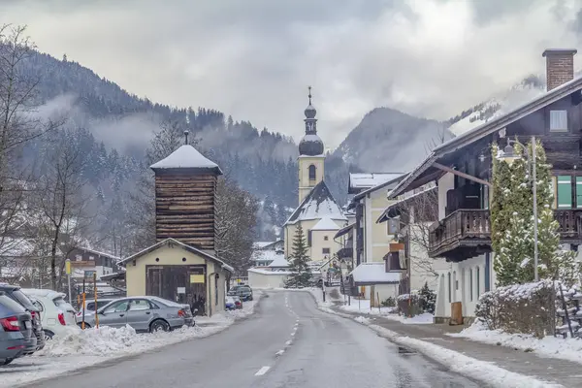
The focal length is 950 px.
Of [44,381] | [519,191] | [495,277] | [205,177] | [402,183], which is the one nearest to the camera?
[44,381]

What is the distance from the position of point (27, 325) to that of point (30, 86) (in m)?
17.9

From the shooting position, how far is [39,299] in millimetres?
26312

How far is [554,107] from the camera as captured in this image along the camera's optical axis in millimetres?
37406

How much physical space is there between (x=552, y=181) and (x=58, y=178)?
24.0 m

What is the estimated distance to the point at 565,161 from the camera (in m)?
37.2

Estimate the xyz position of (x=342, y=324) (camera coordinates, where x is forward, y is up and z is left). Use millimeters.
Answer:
(46281, -6385, -2540)

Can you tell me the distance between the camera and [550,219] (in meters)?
29.7

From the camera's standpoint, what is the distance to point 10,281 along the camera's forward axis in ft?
157

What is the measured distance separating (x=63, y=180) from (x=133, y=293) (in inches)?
493

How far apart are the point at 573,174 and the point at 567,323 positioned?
16.4 m

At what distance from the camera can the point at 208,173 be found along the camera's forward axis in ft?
205

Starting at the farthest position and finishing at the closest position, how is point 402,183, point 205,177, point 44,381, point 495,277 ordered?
point 205,177 > point 402,183 > point 495,277 > point 44,381

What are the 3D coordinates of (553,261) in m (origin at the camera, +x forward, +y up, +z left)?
(29.27, -2.09, -8.12)

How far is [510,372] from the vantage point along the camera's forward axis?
52.5 feet

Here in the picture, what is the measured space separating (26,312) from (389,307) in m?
54.1

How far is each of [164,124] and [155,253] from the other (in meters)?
17.8

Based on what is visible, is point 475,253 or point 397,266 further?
point 397,266

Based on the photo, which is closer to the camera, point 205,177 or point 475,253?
point 475,253

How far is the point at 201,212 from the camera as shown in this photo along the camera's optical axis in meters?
62.7

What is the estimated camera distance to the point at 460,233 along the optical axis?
119 feet

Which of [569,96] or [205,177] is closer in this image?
[569,96]

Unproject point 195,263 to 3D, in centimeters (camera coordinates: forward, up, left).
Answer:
(5722, -420, 578)
